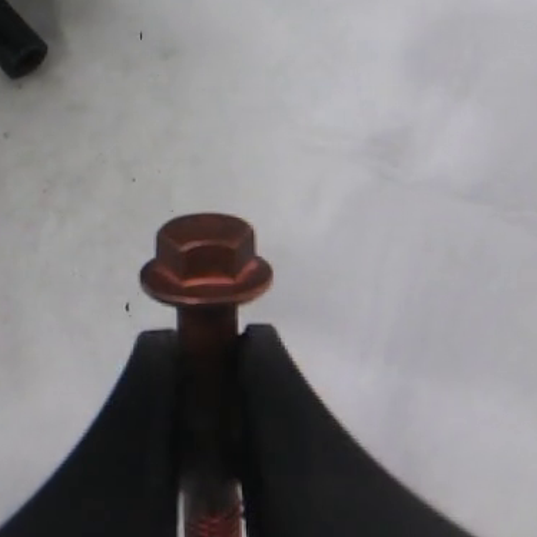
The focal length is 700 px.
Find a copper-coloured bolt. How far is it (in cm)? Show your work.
Location: (205, 264)
Endpoints: (181, 480), (213, 214)
Apparent size = √((213 - 181)² + (480 - 214)²) = 268 px
True size ≈ 3.9 cm
Depth = focal length · true size / apparent size = 700 · 3.9 / 268 = 10.2 cm
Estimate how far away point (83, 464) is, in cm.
7.8
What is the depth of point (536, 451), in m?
0.24
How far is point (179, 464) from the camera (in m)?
0.10
